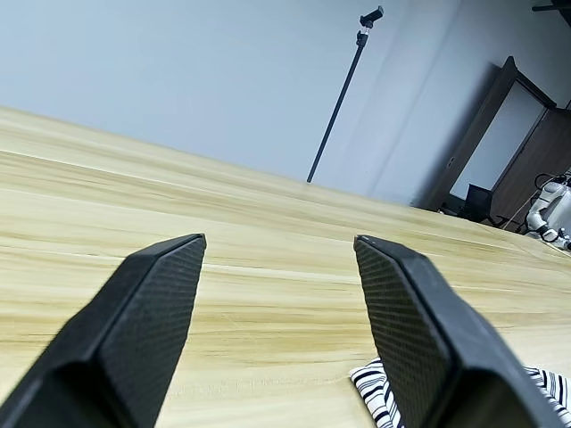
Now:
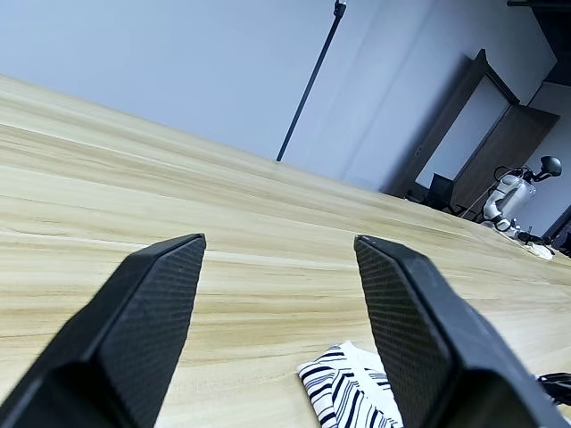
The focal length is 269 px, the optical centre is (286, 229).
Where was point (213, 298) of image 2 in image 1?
[268, 309]
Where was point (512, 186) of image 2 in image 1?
[556, 194]
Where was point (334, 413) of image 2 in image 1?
[387, 411]
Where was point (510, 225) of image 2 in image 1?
[558, 235]
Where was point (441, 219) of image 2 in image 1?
[480, 232]
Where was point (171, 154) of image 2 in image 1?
[218, 183]
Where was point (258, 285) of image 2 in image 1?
[305, 299]
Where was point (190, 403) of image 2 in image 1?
[261, 397]
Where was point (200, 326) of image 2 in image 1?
[260, 334]
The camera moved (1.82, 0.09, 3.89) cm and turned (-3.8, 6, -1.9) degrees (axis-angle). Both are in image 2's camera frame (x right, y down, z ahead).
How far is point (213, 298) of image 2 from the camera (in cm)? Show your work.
Match in image 1: (268, 309)
Lens distortion: small
Corrected for the turn = (268, 309) rotated by (3.8, -6, 1.9) degrees = (238, 290)
Disparity in x = 238 - 213 = 25 px
Pixels from centre = 238 - 286 = -48 px
Depth = (focal length * move right - pixels from centre * move ahead) / disparity = (269 * 1.82 - (-48) * 3.89) / 25 = (489.58 - (-186.72)) / 25 = 676.3 / 25 = 27.1 cm
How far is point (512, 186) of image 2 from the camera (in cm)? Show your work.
Match in image 1: (556, 194)
Lens distortion: small
Corrected for the turn = (556, 194) rotated by (3.8, -6, 1.9) degrees = (508, 188)
Disparity in x = 508 - 512 = -4 px, too small to triangulate
Depth by eye ~ 150.3 cm
